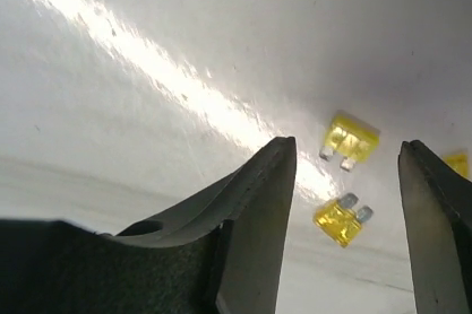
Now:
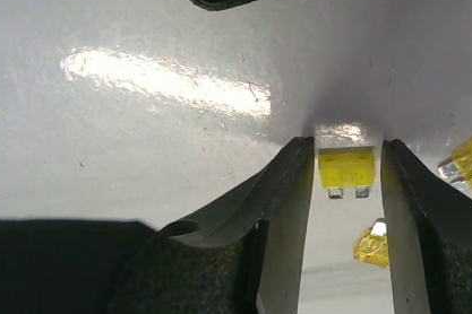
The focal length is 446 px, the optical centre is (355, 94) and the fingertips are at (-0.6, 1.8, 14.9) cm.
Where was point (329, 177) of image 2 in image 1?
[330, 139]
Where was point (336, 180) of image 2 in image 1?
[334, 143]
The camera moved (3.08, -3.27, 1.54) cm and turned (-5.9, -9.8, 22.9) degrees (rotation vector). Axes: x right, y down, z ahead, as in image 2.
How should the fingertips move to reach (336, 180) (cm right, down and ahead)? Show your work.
In image 1: (334, 143)
Lens distortion: small
Corrected for the turn = (334, 143) rotated by (5.9, 9.8, -22.9) degrees = (420, 87)
Shift in y = 87 - 180 = -93 px
Pixels from centre = 87 - 94 = -7 px
Depth = (focal length * move down - pixels from centre * move ahead) / shift = (446 * (-3.27) - (-7) * 1.54) / (-93) = (-1458.42 - (-10.78)) / (-93) = -1447.64 / (-93) = 15.6 cm
Right of the camera = (x - centre x) * depth / focal length = (336 - 355) * 15.6 / 446 = -0.7 cm
Down from the camera = (y - centre y) * depth / focal length = (180 - 94) * 15.6 / 446 = 3.0 cm
From the fingertips = (right, down, depth) - fingertips = (-0.7, 3.0, 15.6) - (-0.6, 1.8, 14.9) = (-0.1, 1.2, 0.7) cm
Between the fingers? maybe
